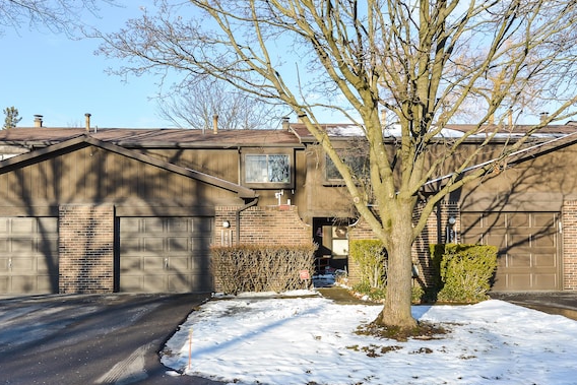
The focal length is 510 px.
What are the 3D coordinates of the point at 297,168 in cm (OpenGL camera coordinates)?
(30, 85, -1789)

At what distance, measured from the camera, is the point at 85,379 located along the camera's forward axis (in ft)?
21.5

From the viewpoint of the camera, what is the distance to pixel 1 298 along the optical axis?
45.3 feet

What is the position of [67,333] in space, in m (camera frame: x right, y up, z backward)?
(-4.01, -2.56, -9.32)

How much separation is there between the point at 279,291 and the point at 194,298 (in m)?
2.27

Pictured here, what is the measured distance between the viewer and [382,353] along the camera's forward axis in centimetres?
746

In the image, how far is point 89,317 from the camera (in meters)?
10.8

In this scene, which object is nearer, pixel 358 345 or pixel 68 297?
pixel 358 345

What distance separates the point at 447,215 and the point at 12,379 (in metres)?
11.6

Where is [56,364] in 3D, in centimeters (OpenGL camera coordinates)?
(-330, -244, -729)

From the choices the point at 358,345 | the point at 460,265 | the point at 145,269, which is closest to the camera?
the point at 358,345

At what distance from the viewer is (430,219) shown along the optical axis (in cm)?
1471

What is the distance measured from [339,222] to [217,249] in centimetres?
646

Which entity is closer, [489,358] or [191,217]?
[489,358]

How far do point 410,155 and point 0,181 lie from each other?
38.7 ft

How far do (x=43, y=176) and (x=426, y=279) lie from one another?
11159mm

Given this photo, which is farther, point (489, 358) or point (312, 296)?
point (312, 296)

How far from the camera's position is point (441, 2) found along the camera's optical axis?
8.38 metres

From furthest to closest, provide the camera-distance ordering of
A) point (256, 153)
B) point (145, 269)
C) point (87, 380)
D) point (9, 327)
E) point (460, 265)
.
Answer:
point (256, 153)
point (145, 269)
point (460, 265)
point (9, 327)
point (87, 380)

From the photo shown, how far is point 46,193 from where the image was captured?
14.6 m

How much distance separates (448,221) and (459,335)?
21.7 feet

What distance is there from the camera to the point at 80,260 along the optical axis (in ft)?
47.3

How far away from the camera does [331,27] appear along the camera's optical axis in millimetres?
8807
